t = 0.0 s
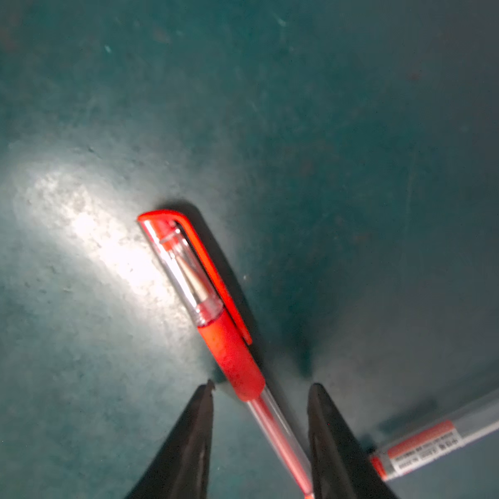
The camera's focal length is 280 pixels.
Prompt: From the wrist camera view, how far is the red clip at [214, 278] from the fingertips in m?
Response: 0.043 meters.

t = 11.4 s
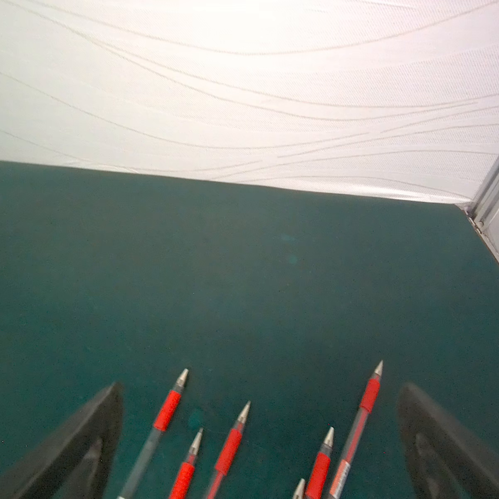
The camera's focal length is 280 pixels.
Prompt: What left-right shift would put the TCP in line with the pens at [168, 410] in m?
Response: For the pens at [168, 410]: 0.081 meters to the left.

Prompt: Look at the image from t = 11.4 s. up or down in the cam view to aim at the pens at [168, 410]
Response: Direction: down.

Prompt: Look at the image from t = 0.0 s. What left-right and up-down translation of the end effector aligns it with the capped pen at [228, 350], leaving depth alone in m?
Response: You'd go 0.009 meters to the left and 0.018 meters up.

